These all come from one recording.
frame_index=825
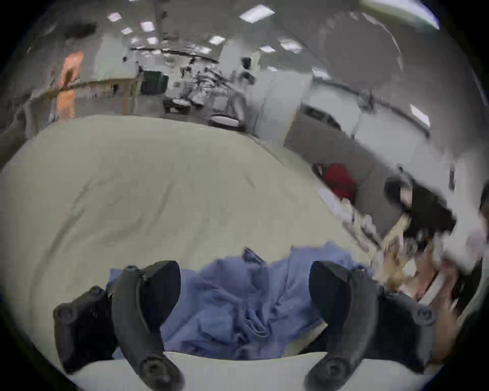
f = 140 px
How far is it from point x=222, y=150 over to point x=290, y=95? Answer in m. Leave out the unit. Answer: 2.653
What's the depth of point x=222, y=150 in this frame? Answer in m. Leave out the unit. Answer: 0.702
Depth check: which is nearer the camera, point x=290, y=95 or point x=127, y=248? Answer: point x=127, y=248
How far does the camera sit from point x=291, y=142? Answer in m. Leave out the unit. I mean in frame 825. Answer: 1.175
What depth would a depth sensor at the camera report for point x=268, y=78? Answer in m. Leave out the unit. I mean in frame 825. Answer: 2.699
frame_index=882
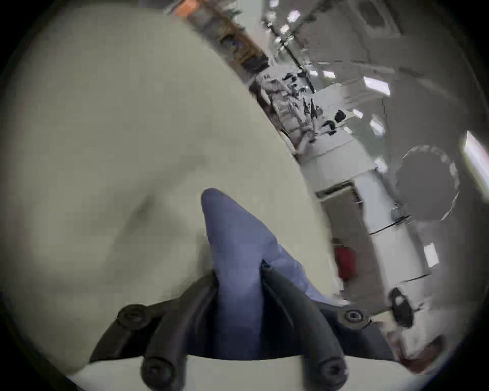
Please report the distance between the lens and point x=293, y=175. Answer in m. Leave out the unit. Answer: 0.788
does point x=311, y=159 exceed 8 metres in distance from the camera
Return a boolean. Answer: false
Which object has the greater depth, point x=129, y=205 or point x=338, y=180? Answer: point x=338, y=180
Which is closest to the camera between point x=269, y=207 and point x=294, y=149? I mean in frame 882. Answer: point x=269, y=207
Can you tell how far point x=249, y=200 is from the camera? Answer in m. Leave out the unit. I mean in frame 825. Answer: 0.430
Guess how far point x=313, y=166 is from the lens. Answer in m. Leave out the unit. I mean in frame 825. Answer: 0.993
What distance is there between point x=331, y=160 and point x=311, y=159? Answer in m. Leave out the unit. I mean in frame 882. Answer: 0.559
